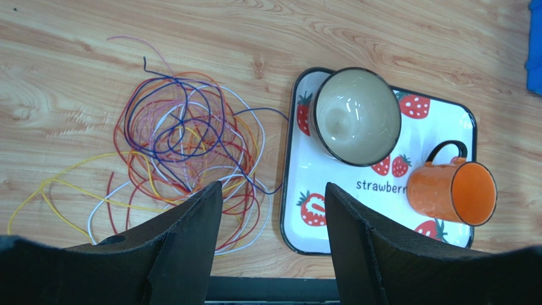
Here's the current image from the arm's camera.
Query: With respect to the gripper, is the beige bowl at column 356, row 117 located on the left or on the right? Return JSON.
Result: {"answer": "right"}
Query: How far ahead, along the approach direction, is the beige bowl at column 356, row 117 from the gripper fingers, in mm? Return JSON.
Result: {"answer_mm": 219}
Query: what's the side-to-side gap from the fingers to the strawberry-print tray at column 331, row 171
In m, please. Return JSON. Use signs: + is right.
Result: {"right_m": 0.082}
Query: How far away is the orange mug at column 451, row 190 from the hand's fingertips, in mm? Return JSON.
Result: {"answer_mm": 324}
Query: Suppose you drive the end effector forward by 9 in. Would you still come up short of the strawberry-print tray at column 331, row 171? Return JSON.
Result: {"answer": false}
